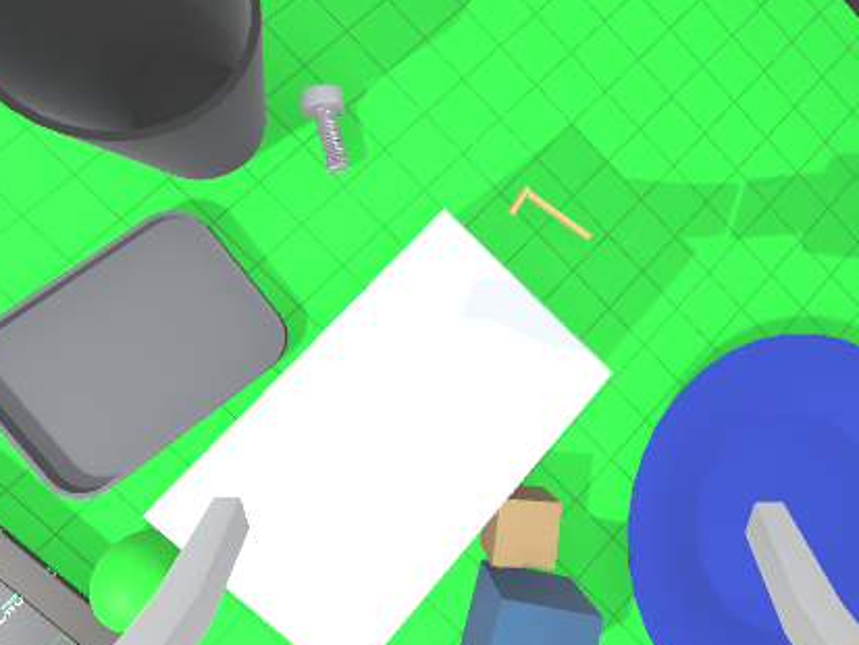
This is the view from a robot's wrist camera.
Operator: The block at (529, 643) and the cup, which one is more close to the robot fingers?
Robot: block
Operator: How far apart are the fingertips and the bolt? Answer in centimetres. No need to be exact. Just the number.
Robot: 20
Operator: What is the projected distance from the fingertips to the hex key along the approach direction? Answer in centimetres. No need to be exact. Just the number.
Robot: 20
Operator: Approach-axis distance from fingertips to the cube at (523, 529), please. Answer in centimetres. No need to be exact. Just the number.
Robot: 9
